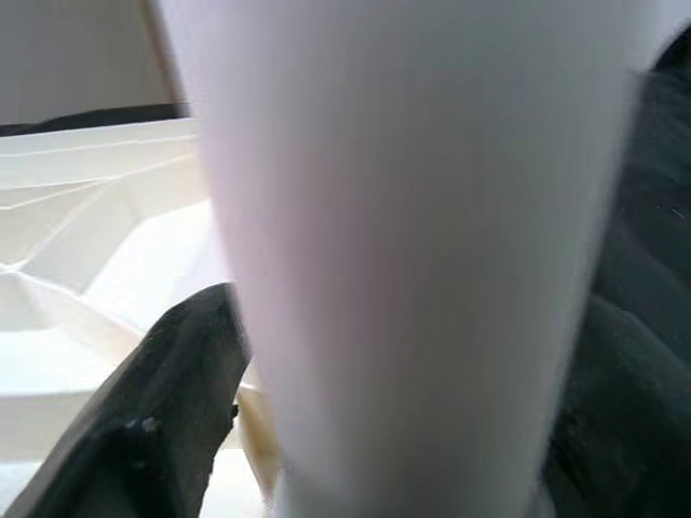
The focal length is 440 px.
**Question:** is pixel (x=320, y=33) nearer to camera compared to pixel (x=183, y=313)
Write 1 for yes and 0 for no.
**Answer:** 1

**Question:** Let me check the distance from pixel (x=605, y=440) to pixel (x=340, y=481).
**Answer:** 4.0 cm

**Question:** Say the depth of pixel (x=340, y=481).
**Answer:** 6.4 cm

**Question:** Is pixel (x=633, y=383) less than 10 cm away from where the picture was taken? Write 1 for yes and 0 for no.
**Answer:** 1

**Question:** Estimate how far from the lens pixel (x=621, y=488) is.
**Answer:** 6.2 cm

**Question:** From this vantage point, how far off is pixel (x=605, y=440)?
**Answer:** 6.5 cm

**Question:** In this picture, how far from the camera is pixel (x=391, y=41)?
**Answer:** 4.7 cm

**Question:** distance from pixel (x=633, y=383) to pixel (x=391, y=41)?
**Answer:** 5.6 cm

